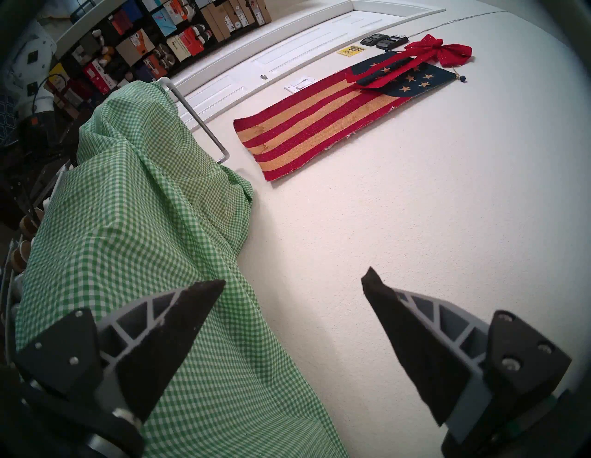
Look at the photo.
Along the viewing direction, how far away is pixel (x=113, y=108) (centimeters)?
~30.8 centimeters
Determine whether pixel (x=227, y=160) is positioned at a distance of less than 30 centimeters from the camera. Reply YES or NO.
NO
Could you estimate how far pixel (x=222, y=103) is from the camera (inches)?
~47.9 inches
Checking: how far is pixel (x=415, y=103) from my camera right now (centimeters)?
~60.9 centimeters
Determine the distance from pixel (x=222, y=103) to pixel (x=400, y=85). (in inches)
~37.7 inches
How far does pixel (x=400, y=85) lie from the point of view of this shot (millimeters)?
~667 millimeters
